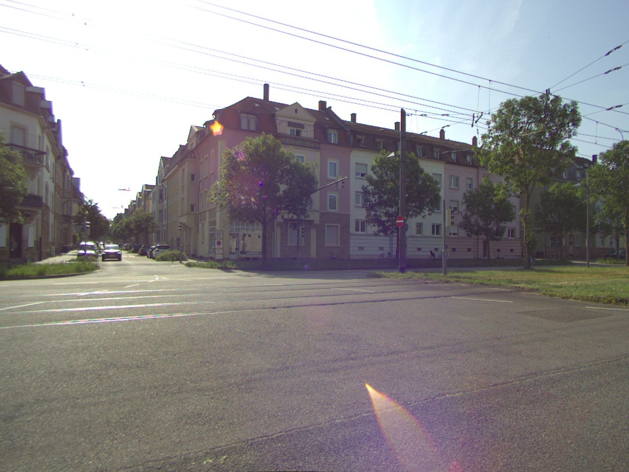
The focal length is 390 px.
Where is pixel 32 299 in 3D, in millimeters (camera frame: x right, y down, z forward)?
(-6549, 1416, 8598)

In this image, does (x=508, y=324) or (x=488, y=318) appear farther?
(x=488, y=318)

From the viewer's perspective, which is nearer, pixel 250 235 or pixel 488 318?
pixel 488 318

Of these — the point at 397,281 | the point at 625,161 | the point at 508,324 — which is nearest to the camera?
the point at 508,324

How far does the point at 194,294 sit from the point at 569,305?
9284 millimetres

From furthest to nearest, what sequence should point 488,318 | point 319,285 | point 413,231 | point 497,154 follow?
point 413,231 → point 497,154 → point 319,285 → point 488,318

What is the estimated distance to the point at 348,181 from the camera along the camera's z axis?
145 feet

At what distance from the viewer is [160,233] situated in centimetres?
6736

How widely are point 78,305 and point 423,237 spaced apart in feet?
150

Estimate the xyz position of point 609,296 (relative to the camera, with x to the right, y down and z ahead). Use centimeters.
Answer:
(755, 150, 1039)

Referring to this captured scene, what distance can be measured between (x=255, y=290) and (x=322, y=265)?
19.3 meters

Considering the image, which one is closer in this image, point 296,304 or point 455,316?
point 455,316

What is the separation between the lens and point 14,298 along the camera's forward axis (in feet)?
28.1

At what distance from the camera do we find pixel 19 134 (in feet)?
97.8

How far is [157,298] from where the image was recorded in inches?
357

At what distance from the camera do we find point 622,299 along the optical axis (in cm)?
1016

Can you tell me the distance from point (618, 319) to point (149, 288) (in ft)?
38.2

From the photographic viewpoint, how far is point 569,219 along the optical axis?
1847 inches

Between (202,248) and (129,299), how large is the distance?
33.2 meters

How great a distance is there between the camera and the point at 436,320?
24.8 ft

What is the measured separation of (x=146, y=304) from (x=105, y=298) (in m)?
1.59

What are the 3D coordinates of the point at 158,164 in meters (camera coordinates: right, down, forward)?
(-29.42, -13.00, 71.49)

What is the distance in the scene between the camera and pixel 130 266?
2631 cm
